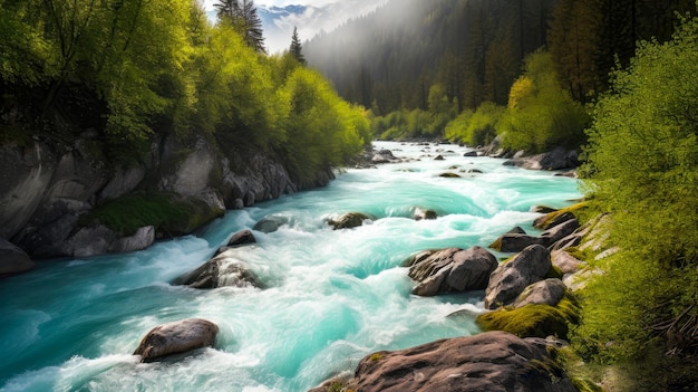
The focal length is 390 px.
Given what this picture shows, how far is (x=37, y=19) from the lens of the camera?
55.5ft

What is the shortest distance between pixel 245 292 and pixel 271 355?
15.2 ft

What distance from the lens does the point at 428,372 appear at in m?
7.12

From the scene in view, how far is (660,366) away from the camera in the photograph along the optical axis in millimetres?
7137

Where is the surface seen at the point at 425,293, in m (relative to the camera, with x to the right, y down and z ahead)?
(2.79, 3.55, 14.35)

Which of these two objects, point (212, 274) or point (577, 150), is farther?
point (577, 150)

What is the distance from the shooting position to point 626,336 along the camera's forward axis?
24.5 ft

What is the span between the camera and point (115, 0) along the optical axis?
58.5 feet

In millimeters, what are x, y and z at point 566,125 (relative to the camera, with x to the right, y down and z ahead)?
(22836, -7359, 41125)

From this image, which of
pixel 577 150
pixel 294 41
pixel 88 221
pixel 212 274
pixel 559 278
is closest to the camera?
pixel 559 278

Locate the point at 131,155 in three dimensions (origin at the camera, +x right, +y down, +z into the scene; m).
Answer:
(-12.27, -2.26, 22.09)

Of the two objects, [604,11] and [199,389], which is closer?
[199,389]

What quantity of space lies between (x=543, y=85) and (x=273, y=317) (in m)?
47.2

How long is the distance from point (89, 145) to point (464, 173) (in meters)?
33.1

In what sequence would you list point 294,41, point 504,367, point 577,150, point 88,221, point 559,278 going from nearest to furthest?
point 504,367, point 559,278, point 88,221, point 577,150, point 294,41

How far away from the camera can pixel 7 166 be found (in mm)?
16141

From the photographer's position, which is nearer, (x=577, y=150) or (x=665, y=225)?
(x=665, y=225)

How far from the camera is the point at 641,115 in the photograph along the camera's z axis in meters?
8.77

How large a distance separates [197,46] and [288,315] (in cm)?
2363

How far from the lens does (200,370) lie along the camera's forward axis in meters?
10.2

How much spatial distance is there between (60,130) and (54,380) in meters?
13.6

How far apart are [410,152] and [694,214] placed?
6482 centimetres

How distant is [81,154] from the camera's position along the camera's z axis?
19.7 meters
